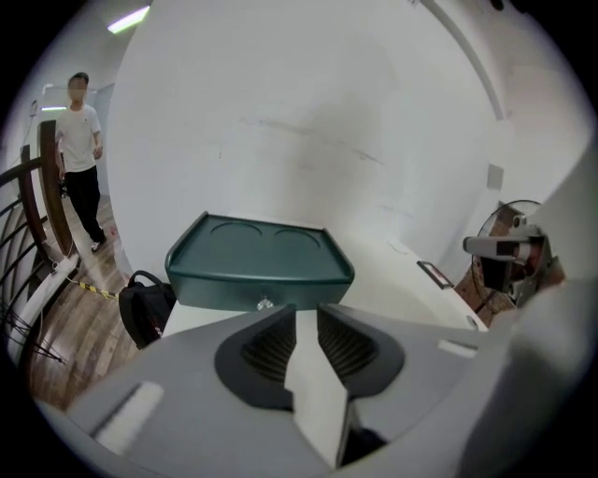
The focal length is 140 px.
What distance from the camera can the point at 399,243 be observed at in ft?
2.067

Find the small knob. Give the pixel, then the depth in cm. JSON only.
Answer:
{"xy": [265, 303], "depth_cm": 17.1}

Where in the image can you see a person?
(79,160)

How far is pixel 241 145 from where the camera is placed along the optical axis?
34.7cm

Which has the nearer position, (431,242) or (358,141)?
(358,141)

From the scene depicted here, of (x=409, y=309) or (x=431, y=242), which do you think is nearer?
(x=409, y=309)

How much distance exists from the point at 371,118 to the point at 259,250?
540 mm

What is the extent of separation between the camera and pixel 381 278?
1.105 ft

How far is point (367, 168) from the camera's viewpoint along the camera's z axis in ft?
1.476

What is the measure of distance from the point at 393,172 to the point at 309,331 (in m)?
0.610

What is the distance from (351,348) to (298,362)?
0.111 m

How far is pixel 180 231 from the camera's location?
16.89 inches

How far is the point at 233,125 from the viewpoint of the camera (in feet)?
1.026

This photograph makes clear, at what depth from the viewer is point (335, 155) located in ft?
1.349

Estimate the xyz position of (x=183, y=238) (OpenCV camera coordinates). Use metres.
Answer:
(-0.151, 0.001, 0.150)

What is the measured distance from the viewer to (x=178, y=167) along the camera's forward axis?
0.330 meters

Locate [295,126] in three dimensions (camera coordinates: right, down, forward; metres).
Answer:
(-0.017, -0.327, 0.348)

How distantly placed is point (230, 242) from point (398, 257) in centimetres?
56.7
